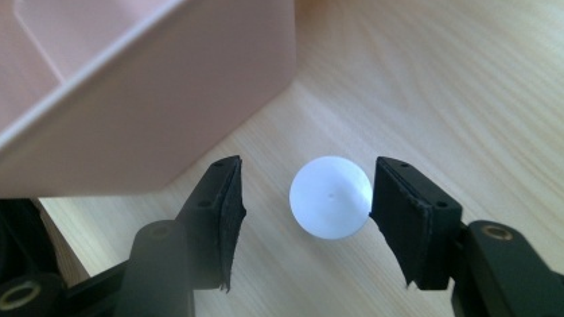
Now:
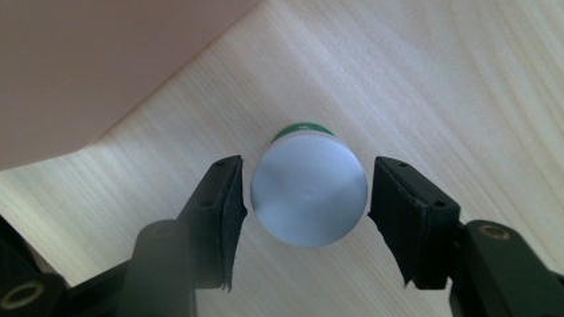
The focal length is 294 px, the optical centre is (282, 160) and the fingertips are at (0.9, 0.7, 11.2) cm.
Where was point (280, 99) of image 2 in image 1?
[303, 149]
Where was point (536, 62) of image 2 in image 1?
[486, 115]
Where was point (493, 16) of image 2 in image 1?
[447, 87]
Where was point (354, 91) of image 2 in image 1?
[358, 142]
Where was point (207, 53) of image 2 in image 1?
[250, 121]
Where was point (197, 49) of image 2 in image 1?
[241, 118]
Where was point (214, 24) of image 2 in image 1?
[253, 101]
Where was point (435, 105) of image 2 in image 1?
[420, 149]
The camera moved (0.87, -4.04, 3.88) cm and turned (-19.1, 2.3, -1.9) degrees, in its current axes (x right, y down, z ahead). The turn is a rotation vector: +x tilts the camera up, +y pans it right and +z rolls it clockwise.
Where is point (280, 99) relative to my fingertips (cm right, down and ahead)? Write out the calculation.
Match in image 1: (303, 149)
Lens distortion: small
Corrected for the turn = (303, 149) rotated by (19.1, -2.3, 1.9) degrees = (294, 46)
Parallax in y = 46 - 99 = -53 px
Pixels from centre = 46 - 160 = -114 px
Depth = (focal length * move down - pixels from centre * move ahead) / parallax = (294 * (-4.04) - (-114) * 3.88) / (-53) = (-1187.76 - (-442.32)) / (-53) = -745.44 / (-53) = 14.1 cm
Right of the camera = (x - centre x) * depth / focal length = (280 - 282) * 14.1 / 294 = -0.1 cm
Down from the camera = (y - centre y) * depth / focal length = (99 - 160) * 14.1 / 294 = -2.9 cm
From the fingertips = (right, down, depth) - fingertips = (-0.1, -2.9, 14.1) - (0.9, 0.7, 11.2) = (-1.0, -3.6, 2.9) cm
Between the fingers? no
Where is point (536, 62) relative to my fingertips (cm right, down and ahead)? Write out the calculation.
Match in image 1: (486, 115)
Lens distortion: small
Corrected for the turn = (486, 115) rotated by (19.1, -2.3, 1.9) degrees = (493, 16)
Parallax in y = 16 - 62 = -46 px
Pixels from centre = 16 - 160 = -144 px
Depth = (focal length * move down - pixels from centre * move ahead) / parallax = (294 * (-4.04) - (-144) * 3.88) / (-46) = (-1187.76 - (-558.72)) / (-46) = -629.04 / (-46) = 13.7 cm
Right of the camera ≈ 12.0 cm
Down from the camera ≈ -4.6 cm
From the fingertips = (right, down, depth) - fingertips = (12.0, -4.6, 13.7) - (0.9, 0.7, 11.2) = (11.1, -5.3, 2.5) cm
Between the fingers? no
